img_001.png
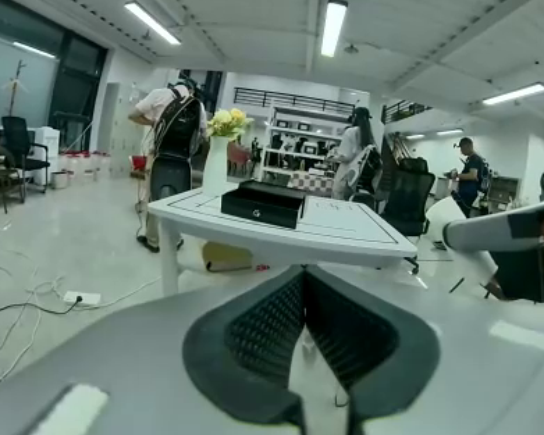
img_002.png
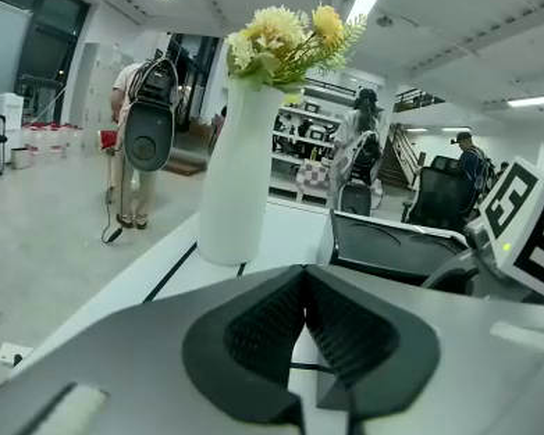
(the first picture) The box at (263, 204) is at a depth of 0.61 meters.
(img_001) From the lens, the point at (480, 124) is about 3.23 meters away.
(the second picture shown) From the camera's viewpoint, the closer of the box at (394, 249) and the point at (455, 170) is the box at (394, 249).
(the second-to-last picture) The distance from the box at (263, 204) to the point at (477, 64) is 3.96 meters.
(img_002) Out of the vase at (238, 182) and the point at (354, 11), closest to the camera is the vase at (238, 182).
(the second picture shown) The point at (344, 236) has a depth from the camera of 0.28 meters.
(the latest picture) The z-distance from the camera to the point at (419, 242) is 0.30 meters.
